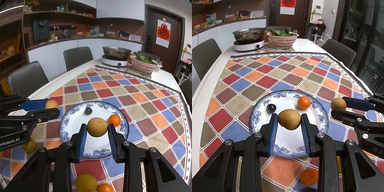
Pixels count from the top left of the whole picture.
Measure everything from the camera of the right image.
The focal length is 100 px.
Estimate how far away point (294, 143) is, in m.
0.217
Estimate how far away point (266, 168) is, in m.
0.167
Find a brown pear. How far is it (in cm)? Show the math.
Pixel: (289, 119)
Edge pixels: (277, 119), (300, 119)
Size in the image = 300 - 277 = 23 px
Physical size ≈ 2.6 cm
Depth = focal length · physical size / size in the image = 100 · 2.6 / 23 = 11.3 cm
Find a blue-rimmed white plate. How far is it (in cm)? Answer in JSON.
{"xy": [290, 140], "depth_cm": 22.3}
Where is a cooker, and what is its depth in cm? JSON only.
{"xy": [249, 41], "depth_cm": 60.3}
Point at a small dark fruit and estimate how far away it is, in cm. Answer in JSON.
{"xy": [271, 107], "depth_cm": 27.1}
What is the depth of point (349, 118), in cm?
11.1
